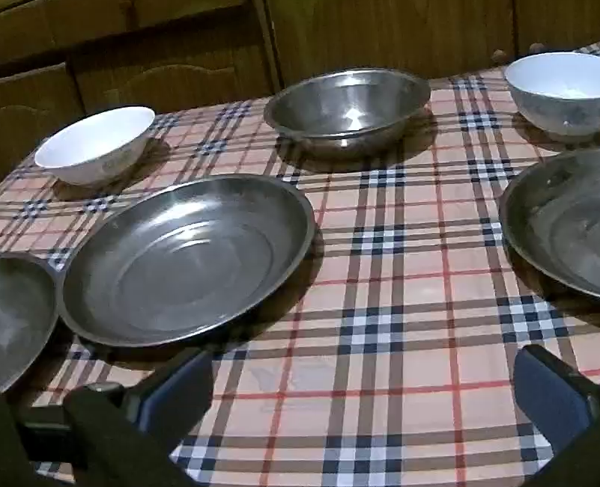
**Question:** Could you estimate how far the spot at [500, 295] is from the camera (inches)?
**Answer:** 13.6 in

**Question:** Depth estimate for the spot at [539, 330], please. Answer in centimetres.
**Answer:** 31.3 cm

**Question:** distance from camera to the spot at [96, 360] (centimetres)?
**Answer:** 38.1 cm

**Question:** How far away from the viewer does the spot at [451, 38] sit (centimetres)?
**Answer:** 78.1 cm

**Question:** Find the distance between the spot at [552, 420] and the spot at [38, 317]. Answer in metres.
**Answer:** 0.422 m

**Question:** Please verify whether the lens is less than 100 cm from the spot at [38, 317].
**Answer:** yes

